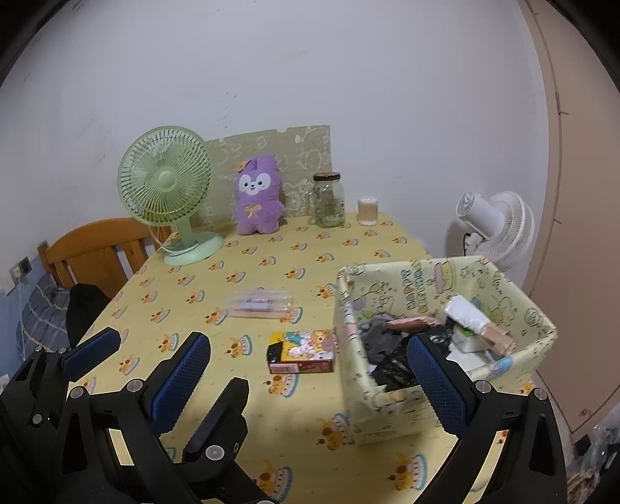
What's nearer the camera in this picture, the surface at x=232, y=226 or the purple plush toy at x=258, y=196? the purple plush toy at x=258, y=196
Looking at this photo, is the white fan at x=496, y=229 farther from the camera than the small colourful carton at x=302, y=351? yes
depth of the surface at x=226, y=373 258 mm
Is the yellow patterned fabric box at x=504, y=306 at a shallower depth than the surface at x=119, y=352? yes
Work out how far the surface at x=498, y=309 is from the camera's viewpoint. 207 mm
depth of the surface at x=452, y=126 599 mm
